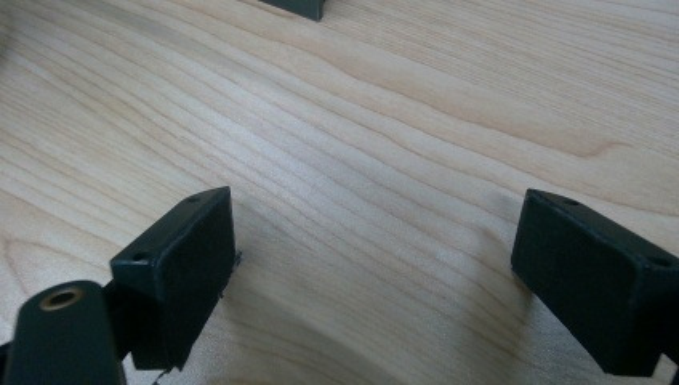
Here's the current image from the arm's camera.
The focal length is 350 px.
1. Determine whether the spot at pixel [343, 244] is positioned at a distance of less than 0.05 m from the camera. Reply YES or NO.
NO
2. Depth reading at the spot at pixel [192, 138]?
0.12 m
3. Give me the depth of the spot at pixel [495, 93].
0.13 m
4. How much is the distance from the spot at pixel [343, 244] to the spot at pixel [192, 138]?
0.07 m
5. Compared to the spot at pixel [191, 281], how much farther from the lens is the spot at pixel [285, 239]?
0.04 m
